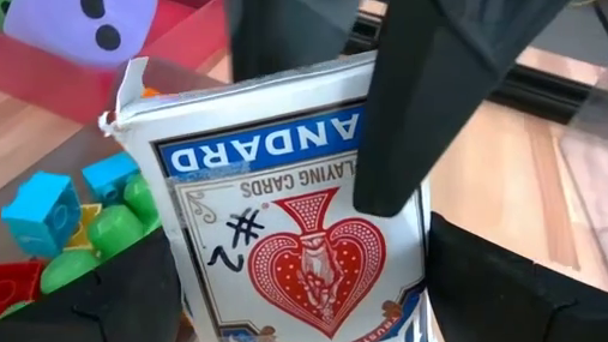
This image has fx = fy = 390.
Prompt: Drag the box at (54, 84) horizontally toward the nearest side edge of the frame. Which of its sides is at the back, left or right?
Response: right

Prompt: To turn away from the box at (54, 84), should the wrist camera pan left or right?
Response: right

